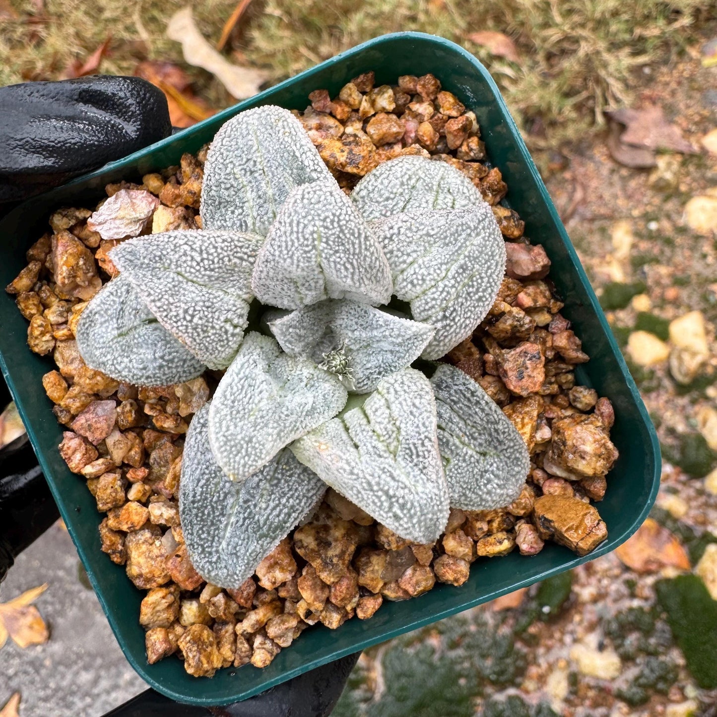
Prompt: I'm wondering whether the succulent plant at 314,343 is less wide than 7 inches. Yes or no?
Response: yes

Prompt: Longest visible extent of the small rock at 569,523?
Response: 0.5 inches

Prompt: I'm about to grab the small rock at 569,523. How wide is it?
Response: 0.3 inches

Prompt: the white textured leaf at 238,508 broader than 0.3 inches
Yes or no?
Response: yes

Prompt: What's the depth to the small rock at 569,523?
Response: 6.9 inches

